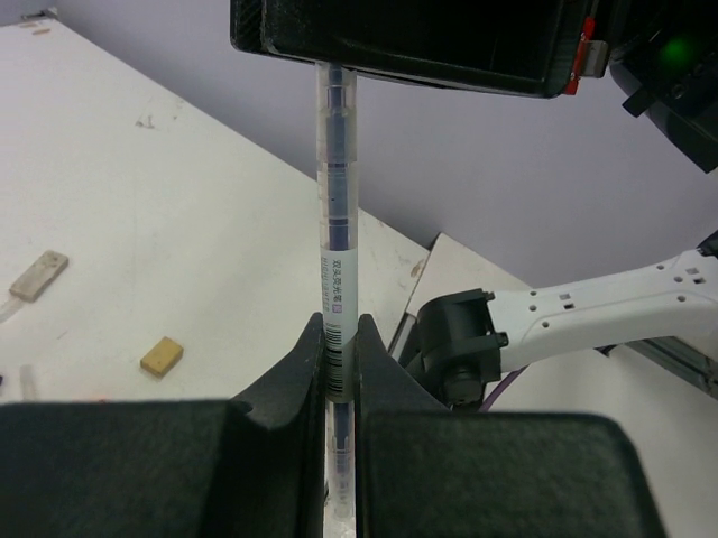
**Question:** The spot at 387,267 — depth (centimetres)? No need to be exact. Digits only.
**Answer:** 62

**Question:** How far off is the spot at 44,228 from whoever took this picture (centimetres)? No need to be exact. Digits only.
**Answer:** 44

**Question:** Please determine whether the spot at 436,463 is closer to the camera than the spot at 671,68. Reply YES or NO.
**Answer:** YES

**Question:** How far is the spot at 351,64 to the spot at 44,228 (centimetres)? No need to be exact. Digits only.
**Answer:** 48

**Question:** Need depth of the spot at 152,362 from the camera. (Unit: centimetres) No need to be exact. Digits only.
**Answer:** 39

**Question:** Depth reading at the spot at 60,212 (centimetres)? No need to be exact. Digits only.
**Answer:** 46

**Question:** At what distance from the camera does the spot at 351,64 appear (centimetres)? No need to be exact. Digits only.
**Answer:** 9

